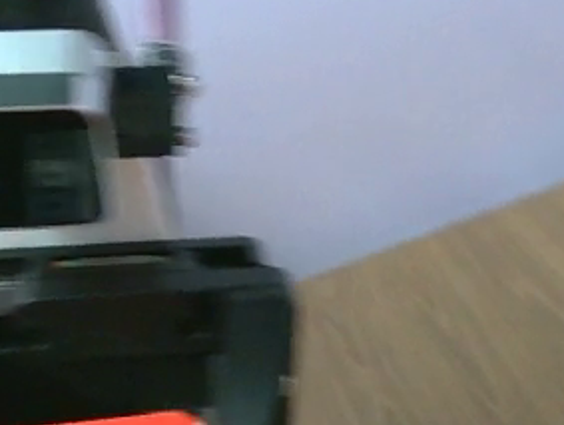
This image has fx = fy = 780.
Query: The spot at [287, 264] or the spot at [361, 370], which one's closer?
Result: spot at [361, 370]
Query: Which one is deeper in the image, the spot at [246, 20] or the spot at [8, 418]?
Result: spot at [246, 20]
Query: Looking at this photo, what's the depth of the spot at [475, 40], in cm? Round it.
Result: 74
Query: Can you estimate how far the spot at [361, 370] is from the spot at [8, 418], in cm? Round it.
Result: 45
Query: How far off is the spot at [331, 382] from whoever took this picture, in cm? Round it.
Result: 61
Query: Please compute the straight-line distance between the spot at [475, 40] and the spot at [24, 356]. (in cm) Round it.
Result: 63
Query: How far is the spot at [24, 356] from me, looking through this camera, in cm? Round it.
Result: 18
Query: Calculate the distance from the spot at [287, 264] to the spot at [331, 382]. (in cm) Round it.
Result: 22
